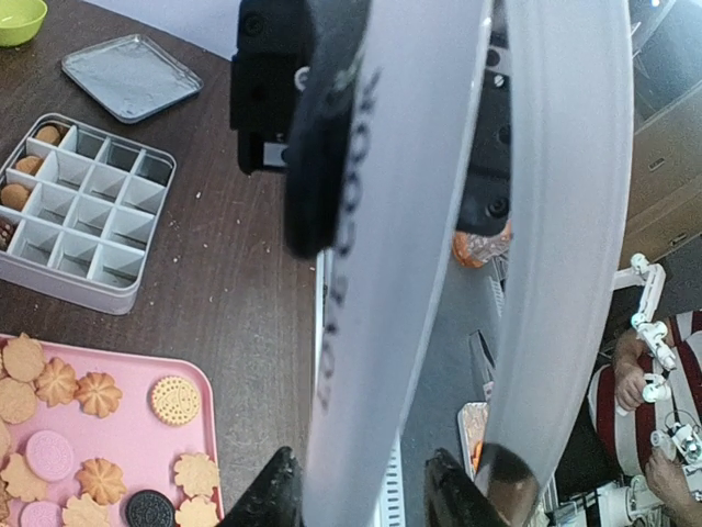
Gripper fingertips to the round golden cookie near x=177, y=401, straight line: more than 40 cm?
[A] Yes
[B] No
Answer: B
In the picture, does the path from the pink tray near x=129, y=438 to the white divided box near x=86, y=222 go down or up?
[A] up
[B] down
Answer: A
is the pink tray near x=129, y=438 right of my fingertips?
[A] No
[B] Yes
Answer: A
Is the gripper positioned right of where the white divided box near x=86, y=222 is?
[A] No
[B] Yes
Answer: B
